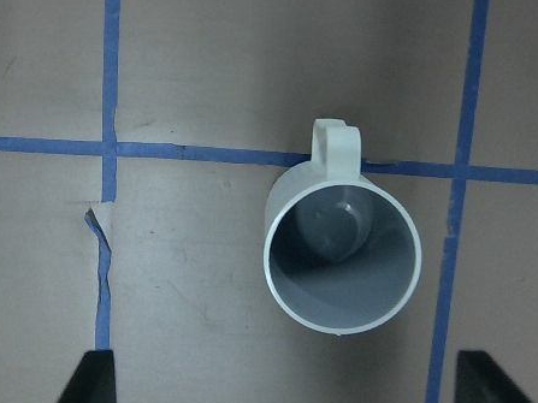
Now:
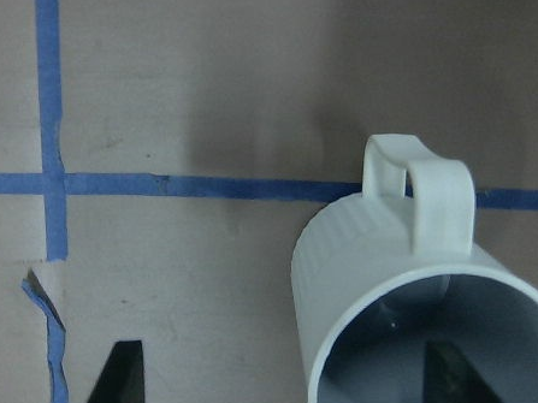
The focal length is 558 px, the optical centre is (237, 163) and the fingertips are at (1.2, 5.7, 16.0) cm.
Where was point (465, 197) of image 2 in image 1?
[355, 146]
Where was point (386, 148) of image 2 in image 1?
[319, 123]
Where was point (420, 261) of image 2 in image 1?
[327, 179]
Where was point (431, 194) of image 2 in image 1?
[335, 142]
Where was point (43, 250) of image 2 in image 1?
[100, 194]
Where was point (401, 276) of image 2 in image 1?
[315, 185]
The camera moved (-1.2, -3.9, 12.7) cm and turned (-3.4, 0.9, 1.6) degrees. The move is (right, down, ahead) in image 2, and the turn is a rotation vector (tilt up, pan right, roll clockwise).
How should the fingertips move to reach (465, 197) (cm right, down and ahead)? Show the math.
Match in image 1: (355, 146)
Lens distortion: small
Corrected for the turn = (355, 146) rotated by (3.4, -0.9, -1.6) degrees = (345, 110)
Shift in x = 345 − 465 = -120 px
Pixels from centre = 345 − 237 = 108 px
Depth = (focal length × move right − pixels from centre × move ahead) ÷ shift = (558 × (-1.2) − 108 × 12.7) ÷ (-120) = (-669.6 − 1371.6) ÷ (-120) = -2041.2 ÷ (-120) = 17.0 cm
Right of the camera = (x − centre x) × depth ÷ focal length = (465 − 237) × 17.0 ÷ 558 = 6.9 cm
Down from the camera = (y − centre y) × depth ÷ focal length = (197 − 163) × 17.0 ÷ 558 = 1.0 cm
Offset = (right, down, depth) − fingertips = (6.9, 1.0, 17.0) − (1.2, 5.7, 16.0) = (5.7, -4.7, 1.0) cm
Between the fingers? no
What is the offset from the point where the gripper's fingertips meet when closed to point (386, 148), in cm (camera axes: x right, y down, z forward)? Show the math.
Match in image 1: (319, 123)
Lens distortion: small
Corrected for the turn = (319, 123) rotated by (3.4, -0.9, -1.6) degrees = (309, 87)
Shift in x = 309 − 386 = -77 px
Pixels from centre = 309 − 237 = 72 px
Depth = (focal length × move right − pixels from centre × move ahead) ÷ shift = (558 × (-1.2) − 72 × 12.7) ÷ (-77) = (-669.6 − 914.4) ÷ (-77) = -1584 ÷ (-77) = 20.6 cm
Right of the camera = (x − centre x) × depth ÷ focal length = (386 − 237) × 20.6 ÷ 558 = 5.5 cm
Down from the camera = (y − centre y) × depth ÷ focal length = (148 − 163) × 20.6 ÷ 558 = -0.6 cm
Offset = (right, down, depth) − fingertips = (5.5, -0.6, 20.6) − (1.2, 5.7, 16.0) = (4.3, -6.3, 4.6) cm
Between the fingers? no
